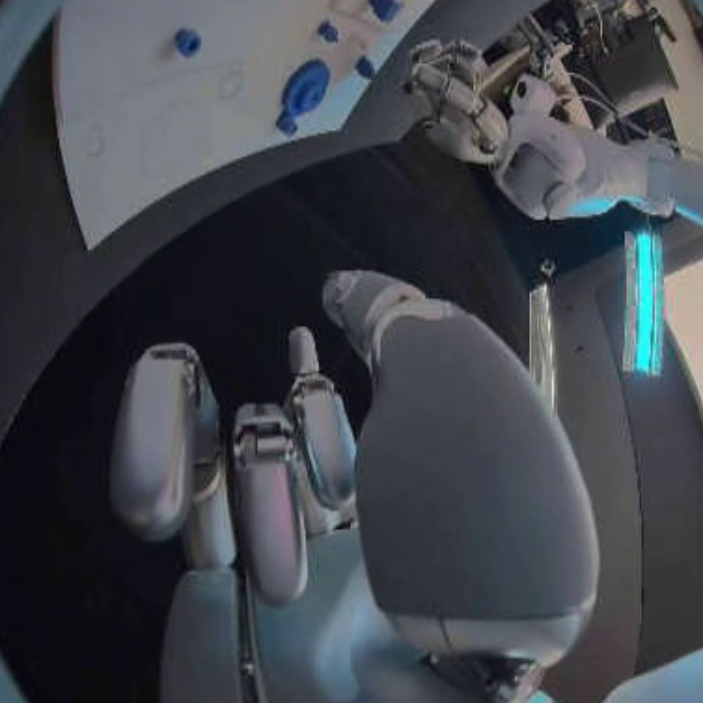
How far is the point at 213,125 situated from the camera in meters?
0.184

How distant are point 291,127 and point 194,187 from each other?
125 millimetres

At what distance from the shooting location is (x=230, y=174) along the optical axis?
0.916 ft

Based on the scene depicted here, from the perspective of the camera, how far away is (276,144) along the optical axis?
0.290 m

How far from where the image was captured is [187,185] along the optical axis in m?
0.229

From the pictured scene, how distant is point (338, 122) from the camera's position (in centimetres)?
36.0

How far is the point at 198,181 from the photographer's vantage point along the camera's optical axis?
0.241m

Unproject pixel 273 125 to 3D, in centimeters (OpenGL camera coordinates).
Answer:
(-9.6, 21.6, -25.2)

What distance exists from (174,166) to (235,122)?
6.9 cm

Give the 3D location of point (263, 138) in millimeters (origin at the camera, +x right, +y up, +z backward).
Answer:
(-109, 208, -261)

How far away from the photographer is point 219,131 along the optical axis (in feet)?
0.640

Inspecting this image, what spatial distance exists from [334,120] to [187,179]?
0.818 ft

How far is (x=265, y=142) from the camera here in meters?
0.270

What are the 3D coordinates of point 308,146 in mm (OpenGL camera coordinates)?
(-76, 279, -378)

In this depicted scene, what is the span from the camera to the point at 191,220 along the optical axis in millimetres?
271

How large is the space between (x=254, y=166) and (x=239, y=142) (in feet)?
0.260
